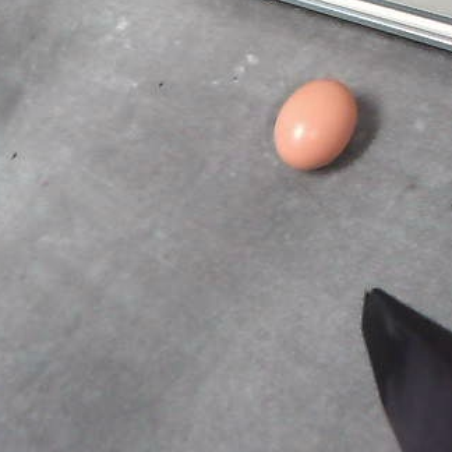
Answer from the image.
Q: Left or right of the gripper: the egg?
A: right
Q: would 10 centimeters of forward travel leave the gripper short of the egg
A: yep
